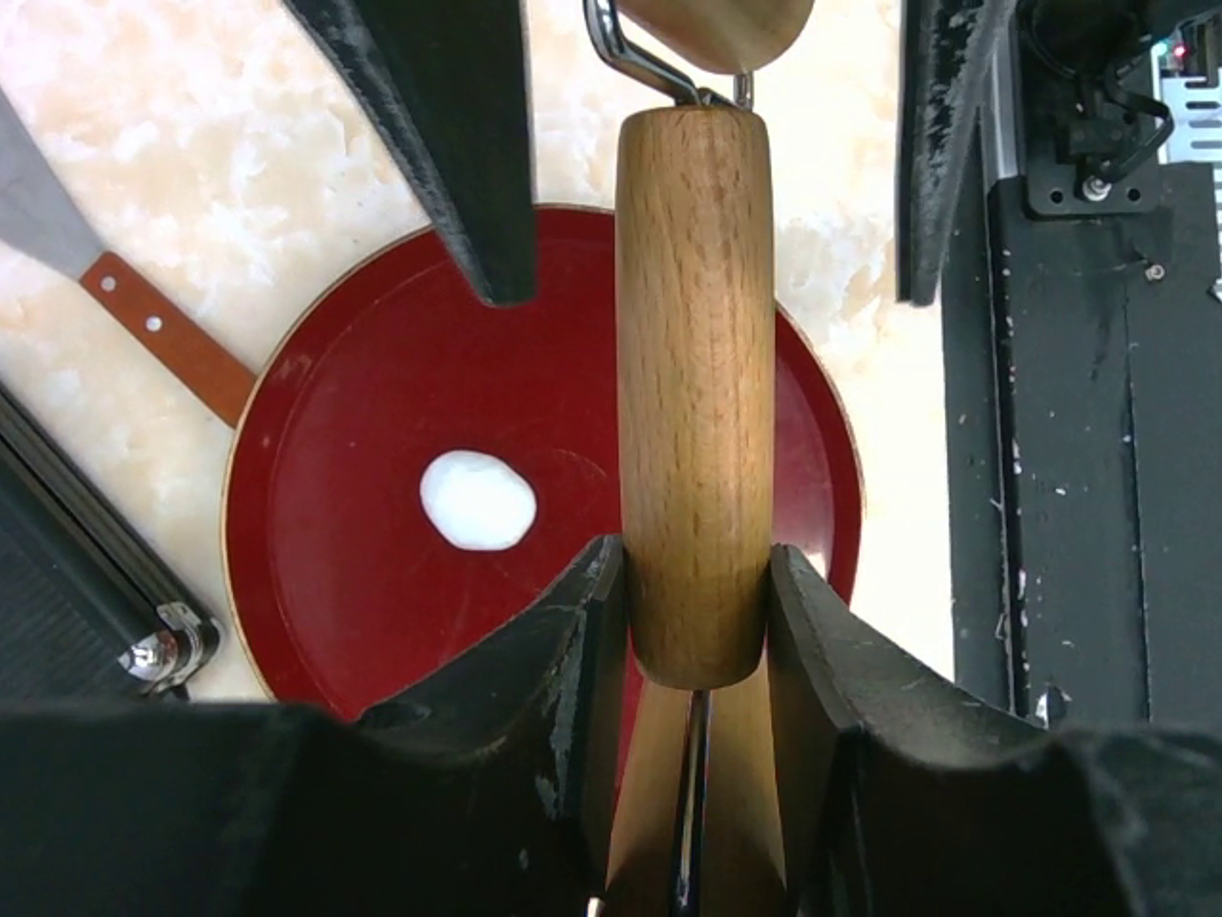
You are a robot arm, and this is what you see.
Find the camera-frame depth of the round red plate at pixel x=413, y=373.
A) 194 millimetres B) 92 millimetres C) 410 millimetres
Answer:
C) 410 millimetres
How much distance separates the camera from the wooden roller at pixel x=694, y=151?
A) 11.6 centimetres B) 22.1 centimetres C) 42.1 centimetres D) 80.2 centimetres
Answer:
A) 11.6 centimetres
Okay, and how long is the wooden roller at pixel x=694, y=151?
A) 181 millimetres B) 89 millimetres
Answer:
B) 89 millimetres
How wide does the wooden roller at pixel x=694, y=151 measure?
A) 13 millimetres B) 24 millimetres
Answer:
B) 24 millimetres
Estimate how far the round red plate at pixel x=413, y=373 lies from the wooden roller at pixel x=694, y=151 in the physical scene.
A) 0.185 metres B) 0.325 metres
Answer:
B) 0.325 metres
